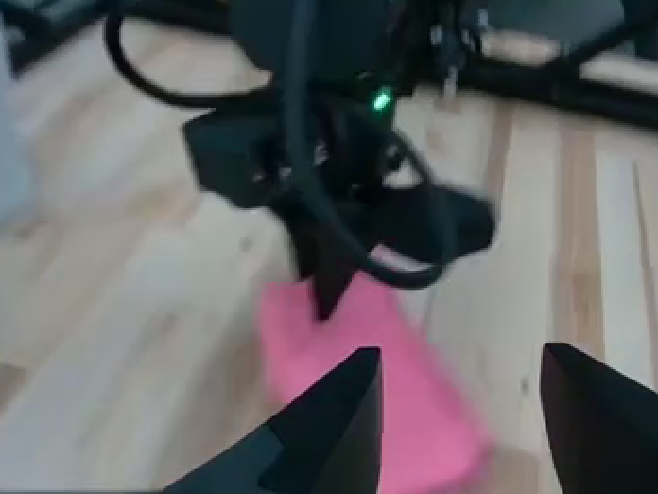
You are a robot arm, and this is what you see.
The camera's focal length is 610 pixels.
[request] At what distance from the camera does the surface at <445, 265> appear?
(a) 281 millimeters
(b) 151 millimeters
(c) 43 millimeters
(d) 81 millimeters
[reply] (a)
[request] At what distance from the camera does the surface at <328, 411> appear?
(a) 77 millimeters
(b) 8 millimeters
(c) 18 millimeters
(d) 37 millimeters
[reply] (a)
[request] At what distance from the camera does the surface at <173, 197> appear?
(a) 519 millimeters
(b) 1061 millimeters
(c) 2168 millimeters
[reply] (a)
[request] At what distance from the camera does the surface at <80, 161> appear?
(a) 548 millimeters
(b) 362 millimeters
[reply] (a)
